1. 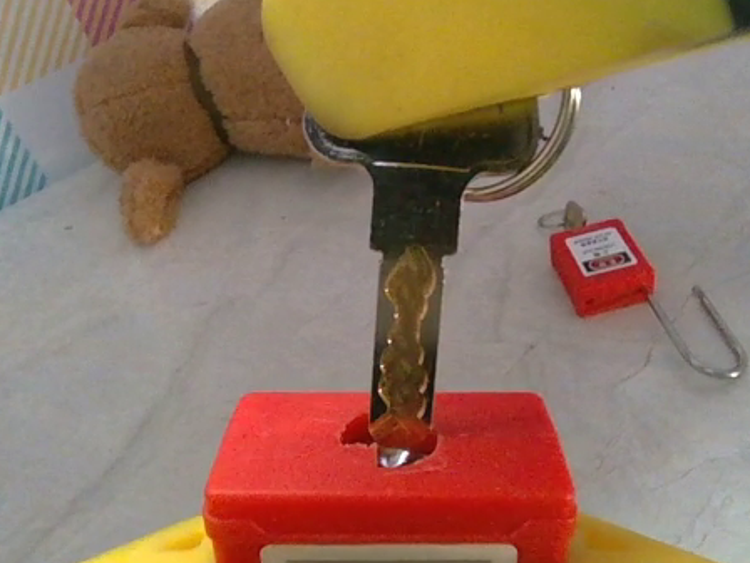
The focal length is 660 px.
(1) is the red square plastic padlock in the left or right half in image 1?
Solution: Right
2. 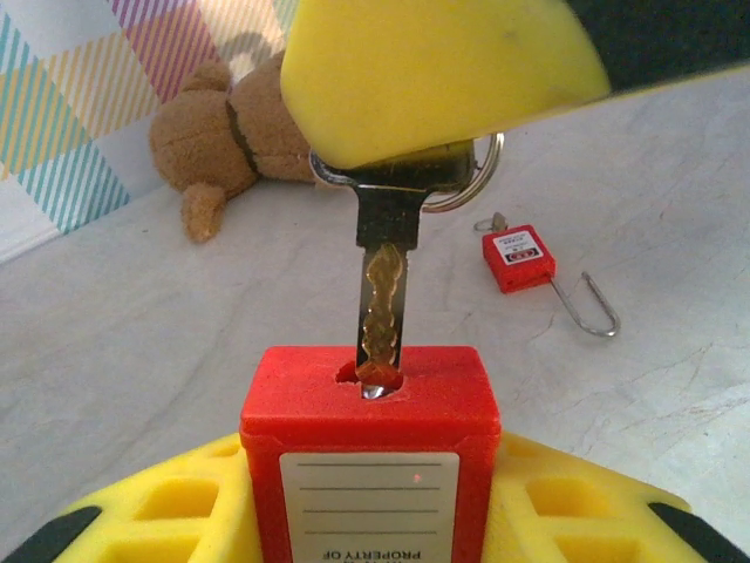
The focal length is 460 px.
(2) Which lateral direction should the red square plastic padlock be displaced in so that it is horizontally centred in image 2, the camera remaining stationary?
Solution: Left
